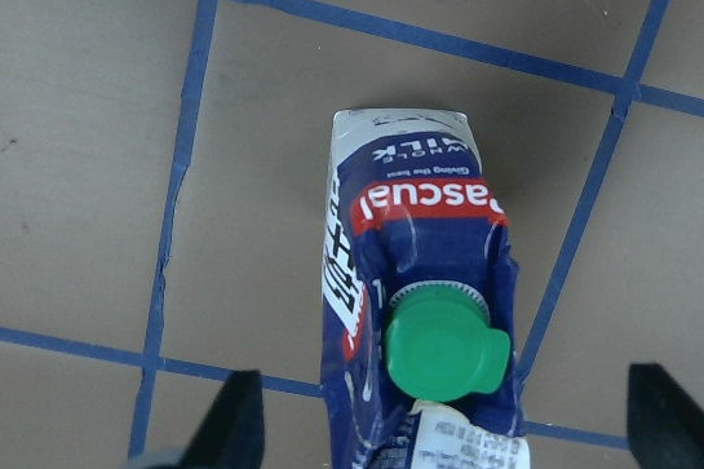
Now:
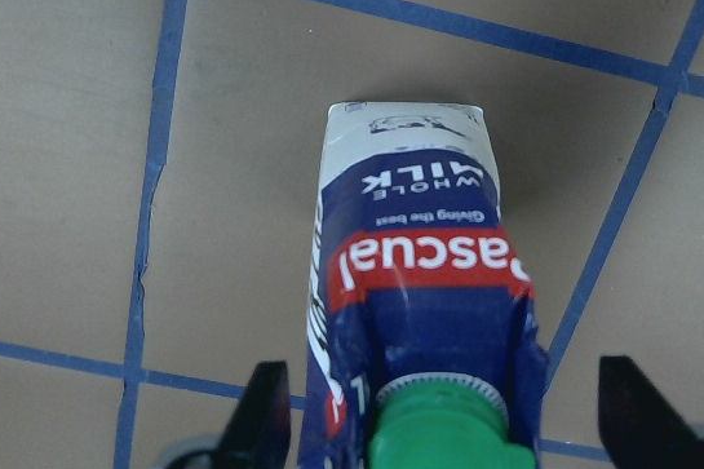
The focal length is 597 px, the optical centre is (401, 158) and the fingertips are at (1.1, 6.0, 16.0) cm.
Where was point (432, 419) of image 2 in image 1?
[433, 307]
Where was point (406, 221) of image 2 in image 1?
[410, 174]
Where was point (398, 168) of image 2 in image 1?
[401, 143]
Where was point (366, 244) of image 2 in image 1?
[380, 189]
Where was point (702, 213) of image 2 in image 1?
[658, 207]
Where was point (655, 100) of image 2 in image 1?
[613, 107]
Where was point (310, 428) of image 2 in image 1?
[330, 359]
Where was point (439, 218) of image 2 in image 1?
[435, 172]
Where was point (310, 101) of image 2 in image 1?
[318, 109]
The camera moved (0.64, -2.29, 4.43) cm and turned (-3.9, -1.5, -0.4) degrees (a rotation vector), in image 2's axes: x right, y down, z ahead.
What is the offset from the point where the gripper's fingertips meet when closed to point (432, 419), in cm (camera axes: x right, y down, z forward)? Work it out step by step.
Match in image 1: (433, 307)
Lens distortion: small
With the camera's turn undone = (433, 307) rotated by (3.9, 1.5, 0.4) degrees = (447, 265)
Shift in y = 265 - 419 = -154 px
Pixels from centre = 265 - 158 = 107 px
Depth = (focal length * move down - pixels from centre * move ahead) / shift = (597 * (-2.29) - 107 * 4.43) / (-154) = (-1367.13 - 474.01) / (-154) = -1841.14 / (-154) = 12.0 cm
Right of the camera = (x - centre x) * depth / focal length = (432 - 401) * 12.0 / 597 = 0.6 cm
Down from the camera = (y - centre y) * depth / focal length = (419 - 158) * 12.0 / 597 = 5.2 cm
Offset = (right, down, depth) - fingertips = (0.6, 5.2, 12.0) - (1.1, 6.0, 16.0) = (-0.5, -0.8, -4.0) cm
Between the fingers? maybe
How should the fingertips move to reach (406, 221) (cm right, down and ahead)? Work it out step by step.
Match in image 1: (410, 174)
Lens distortion: small
With the camera's turn undone = (410, 174) rotated by (3.9, 1.5, 0.4) degrees = (426, 133)
Shift in y = 133 - 221 = -88 px
Pixels from centre = 133 - 158 = -25 px
Depth = (focal length * move down - pixels from centre * move ahead) / shift = (597 * (-2.29) - (-25) * 4.43) / (-88) = (-1367.13 - (-110.75)) / (-88) = -1256.38 / (-88) = 14.3 cm
Right of the camera = (x - centre x) * depth / focal length = (406 - 401) * 14.3 / 597 = 0.1 cm
Down from the camera = (y - centre y) * depth / focal length = (221 - 158) * 14.3 / 597 = 1.5 cm
Offset = (right, down, depth) - fingertips = (0.1, 1.5, 14.3) - (1.1, 6.0, 16.0) = (-1.0, -4.5, -1.7) cm
Between the fingers? no
